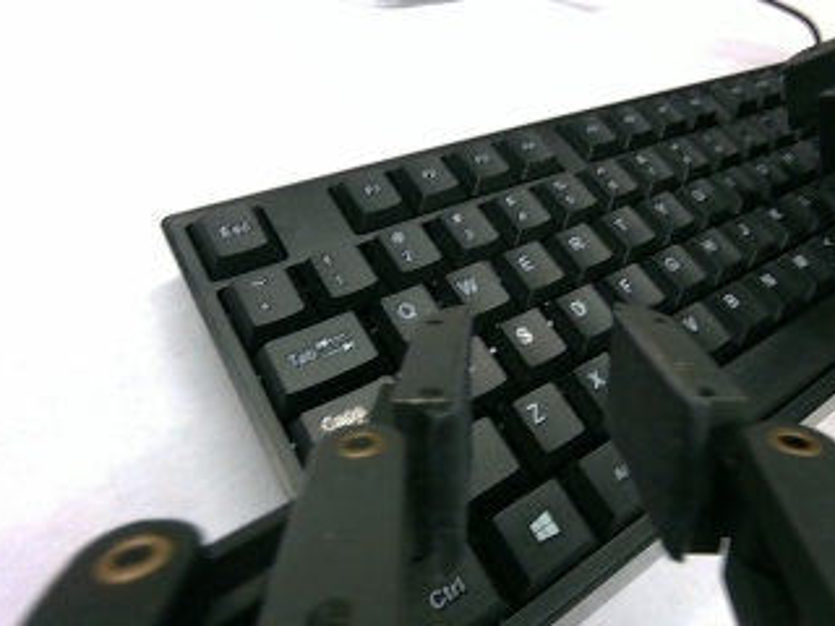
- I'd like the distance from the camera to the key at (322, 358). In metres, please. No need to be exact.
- about 0.13 m
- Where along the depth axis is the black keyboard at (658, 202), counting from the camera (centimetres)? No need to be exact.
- about 19 cm
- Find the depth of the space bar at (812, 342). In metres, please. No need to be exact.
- about 0.17 m
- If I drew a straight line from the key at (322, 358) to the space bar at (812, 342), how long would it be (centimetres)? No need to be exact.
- about 14 cm
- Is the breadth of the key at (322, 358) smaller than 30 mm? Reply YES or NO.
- YES
